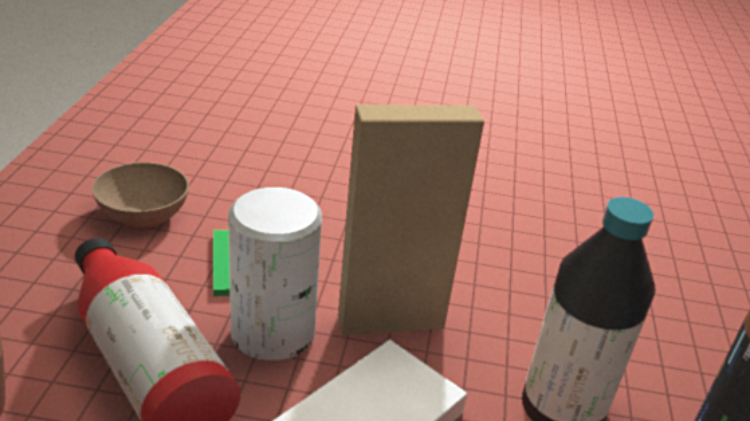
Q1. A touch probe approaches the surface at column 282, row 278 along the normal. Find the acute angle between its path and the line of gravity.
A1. Roughly 90°.

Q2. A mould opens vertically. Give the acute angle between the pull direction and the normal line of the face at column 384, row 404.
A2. Roughly 0°.

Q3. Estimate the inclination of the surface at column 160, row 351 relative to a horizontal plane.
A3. Roughly 15°.

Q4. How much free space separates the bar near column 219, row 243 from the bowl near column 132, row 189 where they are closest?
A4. Roughly 36 mm.

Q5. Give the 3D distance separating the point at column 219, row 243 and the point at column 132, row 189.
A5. Roughly 117 mm.

